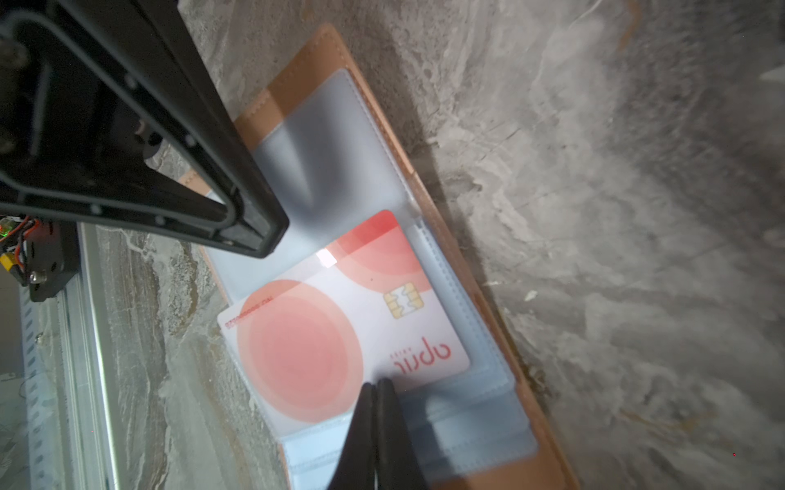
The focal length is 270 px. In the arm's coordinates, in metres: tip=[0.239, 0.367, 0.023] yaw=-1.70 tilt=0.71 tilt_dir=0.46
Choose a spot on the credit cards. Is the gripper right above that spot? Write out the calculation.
Credit cards: at (339, 323)
Going straight down, the gripper lands at: (384, 385)
Gap right in the image: about -0.010 m
Gap up in the image: about 0.023 m
Image right, in the arm's axes = (cos(yaw), sin(yaw)) = (cos(-1.70), sin(-1.70)) = (-0.129, -0.992)
Image up, in the arm's axes = (-sin(yaw), cos(yaw)) = (0.992, -0.129)
Move = gap right * image right + gap up * image up = -0.010 * (-0.129, -0.992) + 0.023 * (0.992, -0.129) = (0.024, 0.007) m
Goal = tip + move = (0.239, 0.367) + (0.024, 0.007) = (0.263, 0.374) m
Distance to move = sqrt(0.024^2 + 0.007^2) = 0.025 m
Lined up (within 0.02 m)? 0.025 >= 0.02, so no
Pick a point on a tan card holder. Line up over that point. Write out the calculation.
Tan card holder: at (435, 221)
Going straight down, the gripper lands at: (384, 385)
Gap right in the image: about 0.023 m
Gap up in the image: about 0.055 m
Image right, in the arm's axes = (cos(yaw), sin(yaw)) = (cos(-1.70), sin(-1.70)) = (-0.129, -0.992)
Image up, in the arm's axes = (-sin(yaw), cos(yaw)) = (0.992, -0.129)
Move = gap right * image right + gap up * image up = 0.023 * (-0.129, -0.992) + 0.055 * (0.992, -0.129) = (0.052, -0.030) m
Goal = tip + move = (0.239, 0.367) + (0.052, -0.030) = (0.291, 0.337) m
Distance to move = sqrt(0.052^2 + (-0.030)^2) = 0.060 m
Lined up before the move (within 0.02 m)? 0.060 >= 0.02, so no
